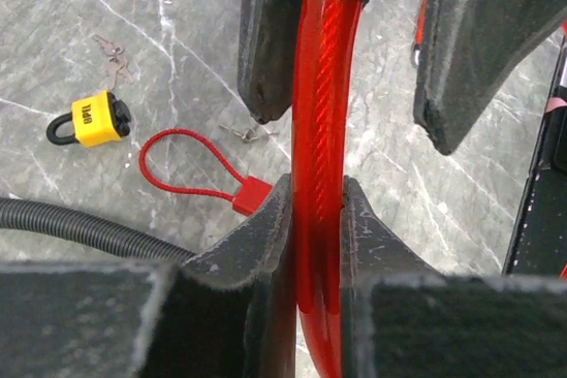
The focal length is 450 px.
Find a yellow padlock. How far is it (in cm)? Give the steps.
Location: (99, 117)
Endpoints: (46, 130), (128, 111)
Size in the image = sqrt((128 - 46)^2 + (130 - 111)^2) = 84 px
Physical size ≈ 7.6 cm
Depth = focal length * physical size / size in the image = 450 * 7.6 / 84 = 40.7 cm
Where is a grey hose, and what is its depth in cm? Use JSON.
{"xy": [51, 220], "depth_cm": 36.3}
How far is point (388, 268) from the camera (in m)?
0.076
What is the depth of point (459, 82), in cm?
7.6
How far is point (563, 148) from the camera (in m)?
0.487
